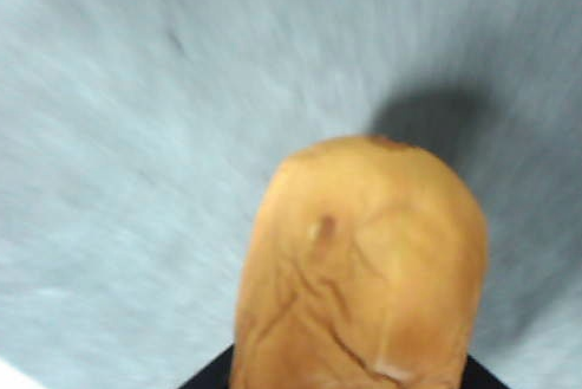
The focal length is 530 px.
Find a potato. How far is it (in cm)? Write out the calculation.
Position in the image: (355, 316)
Endpoints: (236, 313), (465, 360)
Apparent size = sqrt((465 - 236)**2 + (360 - 313)**2) = 234 px
Real size ~ 4.3 cm
Depth = focal length * real size / apparent size = 530 * 4.3 / 234 = 9.7 cm
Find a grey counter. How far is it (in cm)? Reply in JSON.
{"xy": [91, 125], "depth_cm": 17.0}
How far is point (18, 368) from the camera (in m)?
0.213
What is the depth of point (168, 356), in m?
0.191
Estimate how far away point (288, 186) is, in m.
0.096
